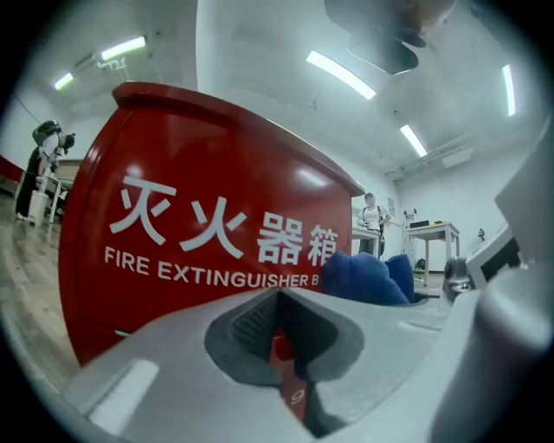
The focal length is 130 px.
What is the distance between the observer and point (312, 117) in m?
2.292

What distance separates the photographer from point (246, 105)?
2.102 meters

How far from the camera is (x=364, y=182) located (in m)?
2.886

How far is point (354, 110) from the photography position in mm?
1935

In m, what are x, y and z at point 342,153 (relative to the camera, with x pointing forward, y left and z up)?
(2.766, -1.528, 1.678)

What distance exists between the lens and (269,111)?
221.7 centimetres

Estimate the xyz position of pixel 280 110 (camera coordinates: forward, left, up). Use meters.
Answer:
(2.179, -0.018, 2.299)

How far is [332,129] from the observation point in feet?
8.117

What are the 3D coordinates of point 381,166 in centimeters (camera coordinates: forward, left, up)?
(315.6, -306.5, 169.2)

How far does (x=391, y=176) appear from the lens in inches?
131.75

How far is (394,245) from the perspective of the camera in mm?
3028

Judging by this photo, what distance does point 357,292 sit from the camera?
0.117 meters
